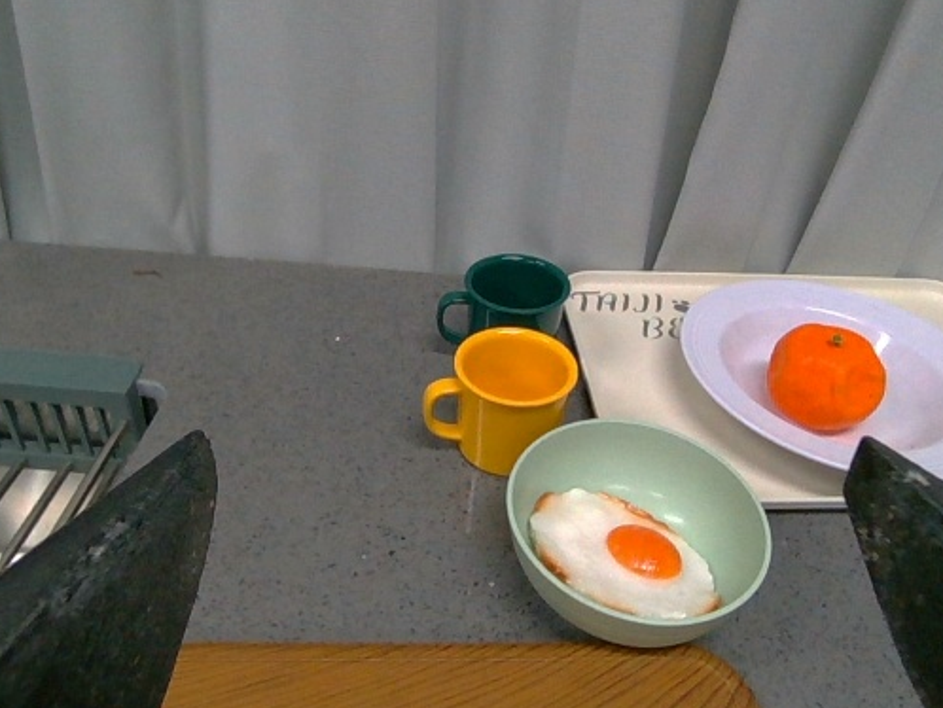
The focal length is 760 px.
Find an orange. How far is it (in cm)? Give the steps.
Location: (824, 368)
Edges: (826, 324), (826, 430)
Size in pixels = 430 - 324 = 106 px
True size: about 7.3 cm
Distance = focal length * true size / size in pixels = 760 * 7.3 / 106 = 52.3 cm
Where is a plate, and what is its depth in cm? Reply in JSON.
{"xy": [942, 413], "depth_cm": 55.4}
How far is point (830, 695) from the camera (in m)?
0.366
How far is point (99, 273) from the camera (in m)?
0.668
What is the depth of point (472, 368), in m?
0.483
